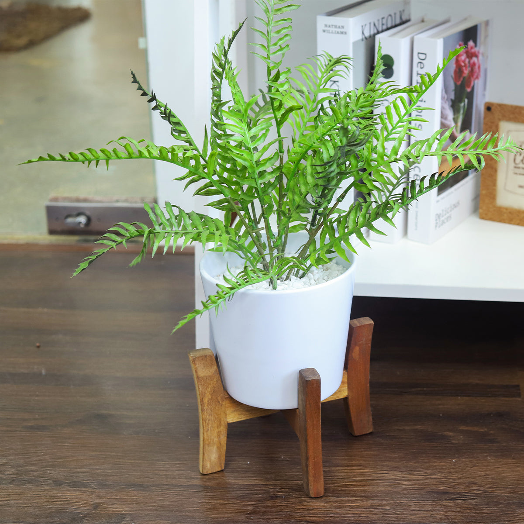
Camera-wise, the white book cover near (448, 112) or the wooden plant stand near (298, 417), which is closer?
That would be the wooden plant stand.
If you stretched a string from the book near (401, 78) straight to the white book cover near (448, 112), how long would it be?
Around 83 mm, point to point.
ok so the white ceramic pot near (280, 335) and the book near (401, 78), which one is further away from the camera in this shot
The book.
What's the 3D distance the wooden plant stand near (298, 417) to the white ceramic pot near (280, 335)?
I'd say 99 mm.
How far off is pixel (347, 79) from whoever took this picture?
Roughly 1008 mm from the viewpoint.
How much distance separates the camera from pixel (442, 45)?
1034 mm or so.
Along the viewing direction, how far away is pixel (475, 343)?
Looks like 1177 mm.
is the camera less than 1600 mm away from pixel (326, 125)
yes
